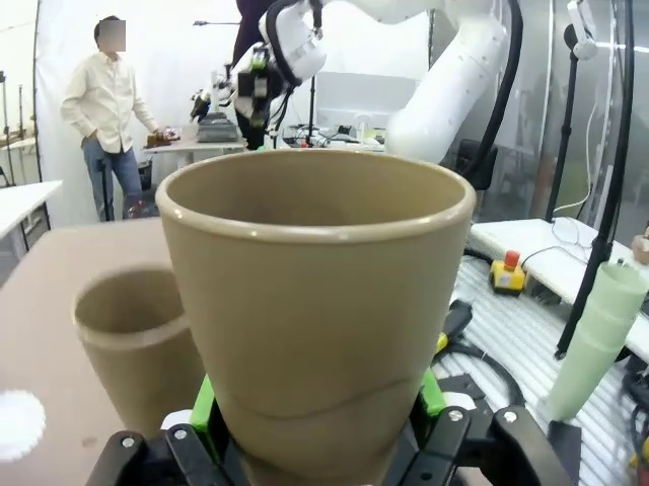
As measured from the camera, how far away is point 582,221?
231.3cm

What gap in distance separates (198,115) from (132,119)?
760 millimetres

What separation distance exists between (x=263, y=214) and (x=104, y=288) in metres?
0.172

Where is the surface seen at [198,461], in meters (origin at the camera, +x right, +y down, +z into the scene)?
(-0.031, 0.053, 0.077)

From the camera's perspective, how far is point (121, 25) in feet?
5.425

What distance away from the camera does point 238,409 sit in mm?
84

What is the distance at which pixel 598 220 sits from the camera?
2.150m

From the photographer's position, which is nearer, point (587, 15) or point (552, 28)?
point (587, 15)

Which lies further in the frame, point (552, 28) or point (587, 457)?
point (552, 28)

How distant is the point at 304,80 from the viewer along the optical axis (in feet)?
2.399

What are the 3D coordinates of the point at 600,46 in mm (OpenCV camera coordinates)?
(2073, -1499, 1856)

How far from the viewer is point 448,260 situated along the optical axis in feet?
0.227

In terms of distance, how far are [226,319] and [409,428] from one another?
0.999ft

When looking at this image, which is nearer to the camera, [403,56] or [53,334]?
[53,334]

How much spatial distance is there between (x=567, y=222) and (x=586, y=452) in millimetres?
1015

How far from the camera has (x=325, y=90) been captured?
2.149m

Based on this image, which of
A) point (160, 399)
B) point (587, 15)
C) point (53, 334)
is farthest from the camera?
point (587, 15)

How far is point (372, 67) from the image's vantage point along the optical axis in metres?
2.956

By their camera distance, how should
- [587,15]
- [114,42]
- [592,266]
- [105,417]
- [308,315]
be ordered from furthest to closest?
[114,42] → [587,15] → [592,266] → [105,417] → [308,315]

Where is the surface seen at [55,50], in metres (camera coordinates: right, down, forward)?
(-1.837, -1.356, 1.775)

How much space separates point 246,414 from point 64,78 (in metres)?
2.827

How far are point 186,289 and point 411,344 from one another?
0.048m

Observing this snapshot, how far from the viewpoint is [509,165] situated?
3.045 metres
